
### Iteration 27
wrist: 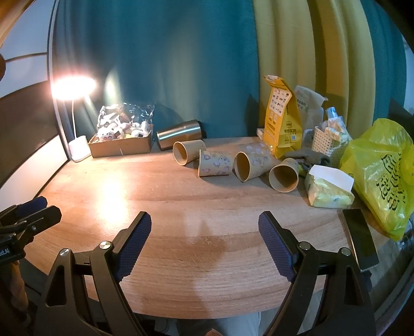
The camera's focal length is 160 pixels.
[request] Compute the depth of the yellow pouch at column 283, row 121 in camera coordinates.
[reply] About 42.6 centimetres

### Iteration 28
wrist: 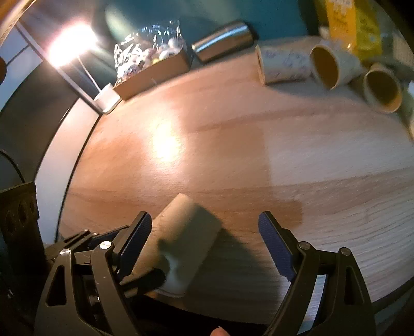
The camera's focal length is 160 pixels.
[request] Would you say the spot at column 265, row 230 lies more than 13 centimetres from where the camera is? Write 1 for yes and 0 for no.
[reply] 0
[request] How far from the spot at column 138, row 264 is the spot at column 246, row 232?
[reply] About 10.7 centimetres
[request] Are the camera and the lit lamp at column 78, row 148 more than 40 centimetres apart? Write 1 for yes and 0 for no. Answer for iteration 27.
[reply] 1
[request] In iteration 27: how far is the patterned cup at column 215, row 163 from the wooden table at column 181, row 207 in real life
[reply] About 13.3 centimetres
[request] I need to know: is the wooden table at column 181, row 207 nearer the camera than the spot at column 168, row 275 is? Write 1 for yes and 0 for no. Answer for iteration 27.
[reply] 0
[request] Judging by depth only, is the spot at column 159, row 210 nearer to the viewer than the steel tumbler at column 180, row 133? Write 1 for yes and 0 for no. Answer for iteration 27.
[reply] 1
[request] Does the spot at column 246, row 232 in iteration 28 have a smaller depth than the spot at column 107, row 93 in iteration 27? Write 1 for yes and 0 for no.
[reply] 1
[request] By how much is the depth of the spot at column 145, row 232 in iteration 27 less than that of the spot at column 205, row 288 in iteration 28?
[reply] 3.6 centimetres
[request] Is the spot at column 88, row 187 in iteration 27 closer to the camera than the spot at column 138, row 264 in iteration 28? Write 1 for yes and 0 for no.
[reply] 0
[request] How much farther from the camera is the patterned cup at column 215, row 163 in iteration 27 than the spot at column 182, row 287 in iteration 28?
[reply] 28.6 centimetres
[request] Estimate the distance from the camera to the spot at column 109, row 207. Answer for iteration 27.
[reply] About 32.8 centimetres
